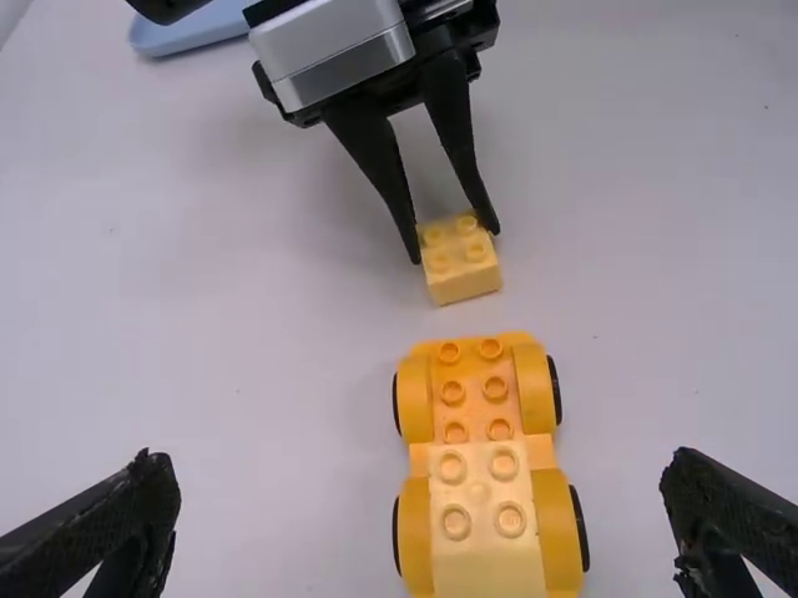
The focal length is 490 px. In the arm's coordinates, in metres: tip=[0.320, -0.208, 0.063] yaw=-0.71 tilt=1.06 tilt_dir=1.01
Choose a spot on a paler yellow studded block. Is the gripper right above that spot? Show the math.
Paler yellow studded block: pixel (484, 493)
Going straight down, the gripper lands at: (464, 528)
Gap right in the picture ≈ 0.006 m
Gap up in the picture ≈ 0.009 m
Picture right, in the arm's axes = (cos(yaw), sin(yaw)) = (cos(-0.71), sin(-0.71)) = (0.758, -0.652)
Picture up, in the arm's axes = (-sin(yaw), cos(yaw)) = (0.652, 0.758)
Move = gap right × picture right + gap up × picture up = 0.006 × (0.758, -0.652) + 0.009 × (0.652, 0.758) = (0.010, 0.003) m
Goal = tip + move = (0.320, -0.208) + (0.010, 0.003) = (0.330, -0.205) m
Length of the move = √(0.010² + 0.003²) = 0.010 m
Lined up (within 0.02 m)? 0.010 < 0.02, so yes
